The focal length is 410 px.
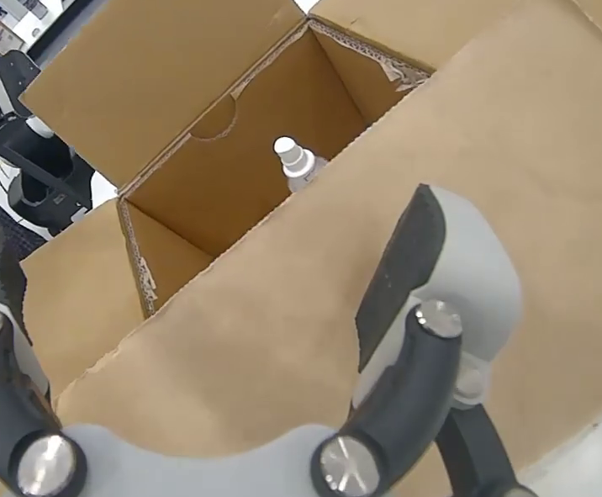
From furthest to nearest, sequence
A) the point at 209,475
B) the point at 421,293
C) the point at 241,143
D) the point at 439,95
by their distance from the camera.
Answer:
the point at 241,143, the point at 439,95, the point at 421,293, the point at 209,475

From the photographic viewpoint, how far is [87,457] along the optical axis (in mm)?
62

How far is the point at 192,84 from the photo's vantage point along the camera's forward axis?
1.022 ft

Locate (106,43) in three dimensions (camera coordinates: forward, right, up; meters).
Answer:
(0.280, -0.154, 0.157)

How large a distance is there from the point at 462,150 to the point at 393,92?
142mm

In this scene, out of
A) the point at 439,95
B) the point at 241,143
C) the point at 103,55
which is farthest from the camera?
the point at 241,143

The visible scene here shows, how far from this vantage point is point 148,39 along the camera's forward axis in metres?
0.286

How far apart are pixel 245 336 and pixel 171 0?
0.868 feet

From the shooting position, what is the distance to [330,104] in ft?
1.202

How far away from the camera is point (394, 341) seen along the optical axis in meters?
0.082

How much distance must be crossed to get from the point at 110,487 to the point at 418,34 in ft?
0.858

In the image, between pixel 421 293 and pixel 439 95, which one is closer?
pixel 421 293

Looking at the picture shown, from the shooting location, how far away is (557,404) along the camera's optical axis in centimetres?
15.8

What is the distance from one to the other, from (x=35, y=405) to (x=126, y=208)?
0.297m

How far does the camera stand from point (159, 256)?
1.088ft

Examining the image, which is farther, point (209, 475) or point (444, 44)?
point (444, 44)

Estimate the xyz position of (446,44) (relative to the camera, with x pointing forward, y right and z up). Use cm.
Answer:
(23.0, 8.2, 11.1)

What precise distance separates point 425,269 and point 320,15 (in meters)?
0.275

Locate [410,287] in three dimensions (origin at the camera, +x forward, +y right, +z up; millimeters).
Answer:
(89, 21, -8)

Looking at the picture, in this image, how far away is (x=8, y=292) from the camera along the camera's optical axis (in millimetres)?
84

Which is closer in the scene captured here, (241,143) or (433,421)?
(433,421)

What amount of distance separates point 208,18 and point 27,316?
0.913ft

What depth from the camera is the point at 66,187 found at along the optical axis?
2.746ft
